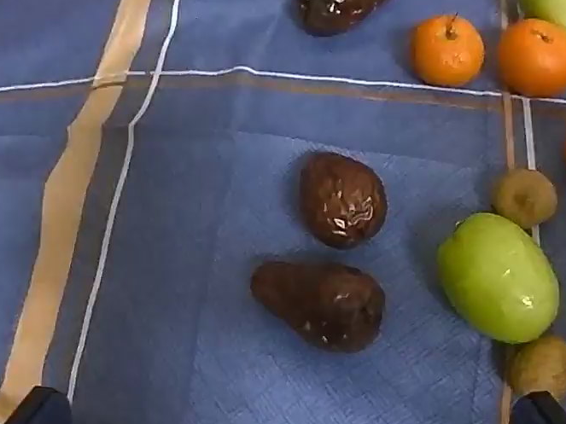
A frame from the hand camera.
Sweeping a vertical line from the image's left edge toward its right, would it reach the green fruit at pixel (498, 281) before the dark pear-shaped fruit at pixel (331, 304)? No.
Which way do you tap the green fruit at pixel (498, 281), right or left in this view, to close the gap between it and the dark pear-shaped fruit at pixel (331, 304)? Left.
